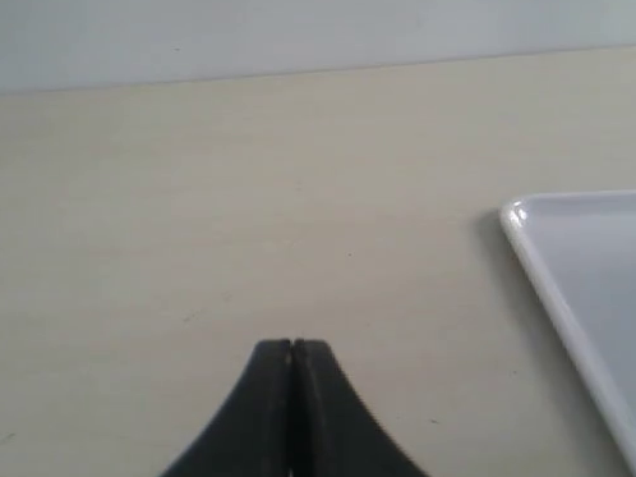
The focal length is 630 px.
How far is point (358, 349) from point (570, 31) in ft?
1.647

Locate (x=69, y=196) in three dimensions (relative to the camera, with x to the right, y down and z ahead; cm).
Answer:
(-19.2, -3.3, 48.0)

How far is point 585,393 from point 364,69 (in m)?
0.437

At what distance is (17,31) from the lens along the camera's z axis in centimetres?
59.7

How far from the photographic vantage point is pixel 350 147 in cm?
53.5

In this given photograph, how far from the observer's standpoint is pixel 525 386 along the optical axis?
0.332 meters

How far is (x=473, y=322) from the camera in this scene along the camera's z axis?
369 mm

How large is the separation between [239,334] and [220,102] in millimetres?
315

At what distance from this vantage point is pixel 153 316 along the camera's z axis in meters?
0.374

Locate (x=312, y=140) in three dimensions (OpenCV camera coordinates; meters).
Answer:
(-0.005, -0.086, 0.549)

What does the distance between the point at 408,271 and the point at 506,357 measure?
3.31 inches

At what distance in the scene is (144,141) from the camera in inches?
21.66

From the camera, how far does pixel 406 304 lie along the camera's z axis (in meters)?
0.381

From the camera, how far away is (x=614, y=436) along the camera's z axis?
309mm

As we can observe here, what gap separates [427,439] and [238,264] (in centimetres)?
16.8

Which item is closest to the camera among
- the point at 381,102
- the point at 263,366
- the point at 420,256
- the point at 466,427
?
the point at 263,366

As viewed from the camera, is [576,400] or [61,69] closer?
[576,400]

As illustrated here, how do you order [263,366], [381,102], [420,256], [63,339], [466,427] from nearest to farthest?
[263,366] < [466,427] < [63,339] < [420,256] < [381,102]

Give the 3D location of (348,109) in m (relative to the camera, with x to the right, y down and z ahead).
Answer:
(0.028, -0.123, 0.596)

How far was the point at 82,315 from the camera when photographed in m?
0.375

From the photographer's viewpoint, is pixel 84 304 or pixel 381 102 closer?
pixel 84 304

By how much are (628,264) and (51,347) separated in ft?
1.165

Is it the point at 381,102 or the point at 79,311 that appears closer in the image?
the point at 79,311
